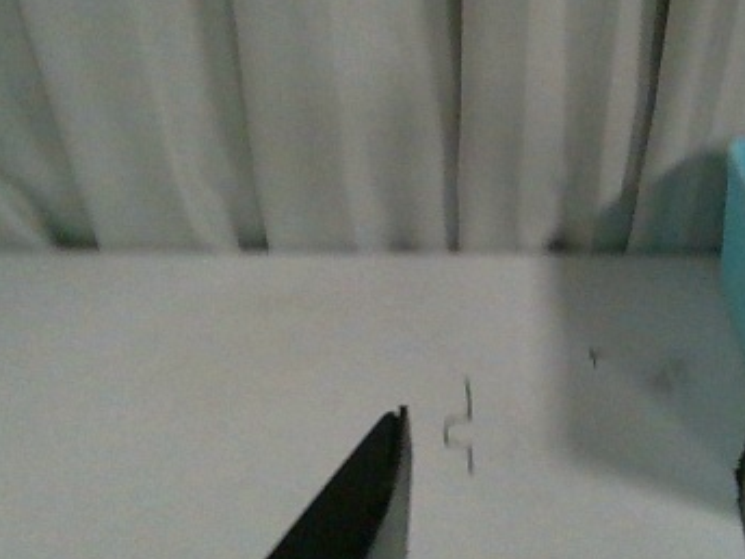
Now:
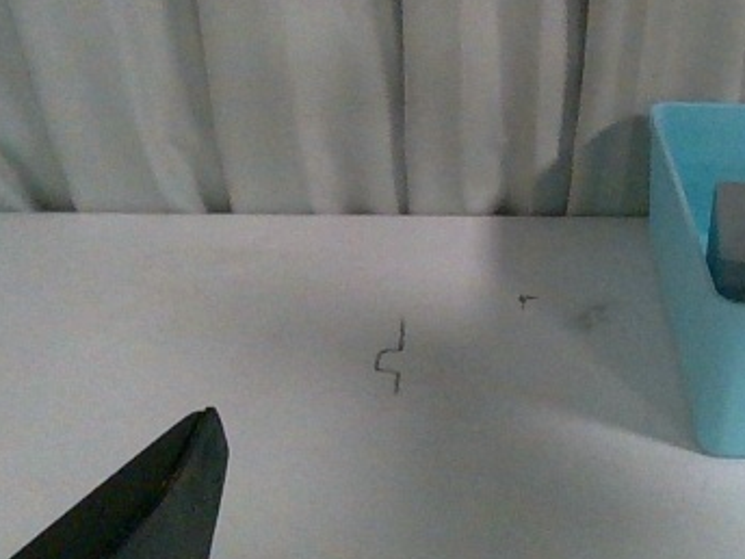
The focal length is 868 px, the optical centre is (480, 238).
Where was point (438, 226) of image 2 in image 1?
[493, 267]
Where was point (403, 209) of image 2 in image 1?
[453, 245]
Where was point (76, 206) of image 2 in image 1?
[100, 246]
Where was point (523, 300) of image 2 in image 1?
[593, 355]
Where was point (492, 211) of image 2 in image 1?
[548, 248]
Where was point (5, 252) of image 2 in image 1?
[25, 298]
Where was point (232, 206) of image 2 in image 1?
[269, 245]
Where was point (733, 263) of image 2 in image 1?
out of view
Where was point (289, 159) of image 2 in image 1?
[332, 194]
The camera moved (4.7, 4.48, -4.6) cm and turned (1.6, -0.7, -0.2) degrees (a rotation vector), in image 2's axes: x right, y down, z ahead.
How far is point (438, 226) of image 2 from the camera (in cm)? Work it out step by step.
Same point in image 1: (493, 267)
Lens distortion: small
With the camera's turn undone = (493, 267) rotated by (-1.6, 0.7, 0.2) degrees = (503, 291)
Parallax in x = 503 - 438 = 65 px
Pixels from centre = 503 - 480 = 23 px
Depth = (focal length * move right - pixels from centre * move ahead) / parallax = (868 * 4.7 - 23 * (-4.6)) / 65 = (4079.6 - (-105.8)) / 65 = 4185.4 / 65 = 64.4 cm
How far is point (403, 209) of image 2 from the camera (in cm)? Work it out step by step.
Same point in image 1: (453, 245)
Lens distortion: small
With the camera's turn undone = (453, 245) rotated by (-1.6, 0.7, 0.2) degrees = (464, 269)
Parallax in x = 464 - 403 = 61 px
Pixels from centre = 464 - 480 = -16 px
Depth = (focal length * move right - pixels from centre * move ahead) / parallax = (868 * 4.7 - (-16) * (-4.6)) / 61 = (4079.6 - 73.6) / 61 = 4006 / 61 = 65.7 cm
